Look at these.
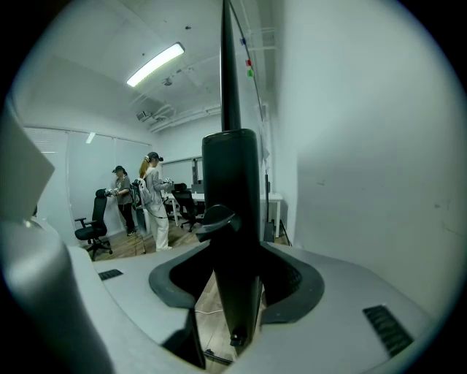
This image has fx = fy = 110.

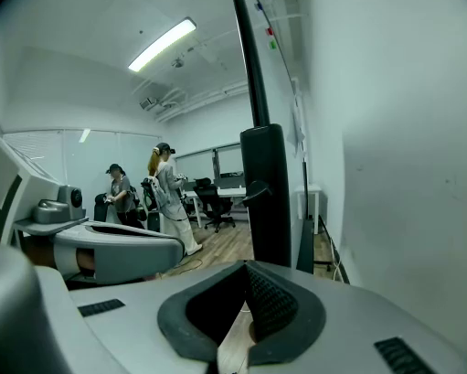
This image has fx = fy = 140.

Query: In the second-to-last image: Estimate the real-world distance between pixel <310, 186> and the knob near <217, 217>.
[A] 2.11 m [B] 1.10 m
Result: [B]
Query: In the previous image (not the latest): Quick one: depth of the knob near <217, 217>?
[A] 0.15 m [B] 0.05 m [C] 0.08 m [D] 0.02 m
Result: [C]
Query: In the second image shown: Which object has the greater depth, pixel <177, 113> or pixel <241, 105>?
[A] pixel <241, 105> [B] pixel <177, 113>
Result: [B]
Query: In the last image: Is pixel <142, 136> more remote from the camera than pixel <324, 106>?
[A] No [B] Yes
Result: [B]
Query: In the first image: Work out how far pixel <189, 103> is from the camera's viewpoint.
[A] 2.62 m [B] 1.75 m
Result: [A]
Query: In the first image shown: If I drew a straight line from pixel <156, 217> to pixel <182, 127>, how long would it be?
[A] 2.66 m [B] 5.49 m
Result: [A]
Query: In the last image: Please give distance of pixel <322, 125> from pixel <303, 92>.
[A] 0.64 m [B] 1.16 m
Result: [B]
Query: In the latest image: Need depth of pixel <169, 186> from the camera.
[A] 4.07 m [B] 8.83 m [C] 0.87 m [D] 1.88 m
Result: [D]
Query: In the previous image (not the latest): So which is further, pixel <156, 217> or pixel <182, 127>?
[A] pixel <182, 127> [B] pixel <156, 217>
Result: [A]
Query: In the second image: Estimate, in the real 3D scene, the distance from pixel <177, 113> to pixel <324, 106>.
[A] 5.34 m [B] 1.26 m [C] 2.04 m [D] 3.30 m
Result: [D]
